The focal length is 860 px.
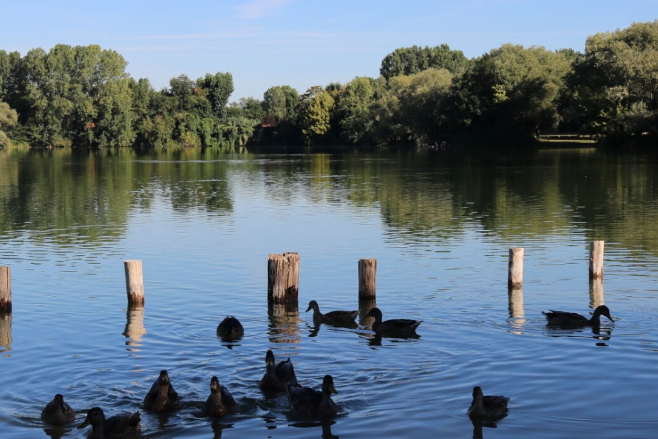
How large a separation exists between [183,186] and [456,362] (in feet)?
162

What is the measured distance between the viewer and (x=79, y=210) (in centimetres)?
4544

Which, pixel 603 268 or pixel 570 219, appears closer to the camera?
pixel 603 268

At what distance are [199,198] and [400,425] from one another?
41732 mm

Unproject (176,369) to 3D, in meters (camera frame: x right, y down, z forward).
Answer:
(-2.85, 2.79, 16.07)

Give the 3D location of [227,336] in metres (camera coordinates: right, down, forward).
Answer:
(-2.16, 2.47, 18.28)

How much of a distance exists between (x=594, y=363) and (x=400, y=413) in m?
4.72

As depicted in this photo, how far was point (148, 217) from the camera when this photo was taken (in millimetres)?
42608

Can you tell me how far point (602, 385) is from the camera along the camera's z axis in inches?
584

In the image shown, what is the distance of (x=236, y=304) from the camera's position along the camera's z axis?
22114mm

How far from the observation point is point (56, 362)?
16.6m

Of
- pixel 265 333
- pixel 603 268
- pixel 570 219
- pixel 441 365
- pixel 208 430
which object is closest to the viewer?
pixel 208 430

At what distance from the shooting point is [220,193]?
57468mm

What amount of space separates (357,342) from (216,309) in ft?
15.0

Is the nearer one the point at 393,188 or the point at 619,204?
the point at 619,204

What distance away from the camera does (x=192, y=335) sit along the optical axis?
18690mm

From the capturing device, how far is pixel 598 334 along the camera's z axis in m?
18.4

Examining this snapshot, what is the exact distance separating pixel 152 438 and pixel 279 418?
6.72 feet

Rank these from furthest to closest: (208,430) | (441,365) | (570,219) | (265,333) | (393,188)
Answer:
(393,188) → (570,219) → (265,333) → (441,365) → (208,430)

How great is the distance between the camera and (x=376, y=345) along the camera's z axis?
58.9 ft

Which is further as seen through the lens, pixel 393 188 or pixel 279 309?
pixel 393 188

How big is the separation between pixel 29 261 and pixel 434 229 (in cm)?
1686

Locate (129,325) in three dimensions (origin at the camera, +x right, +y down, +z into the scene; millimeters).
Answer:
(-4577, 2426, 19684)
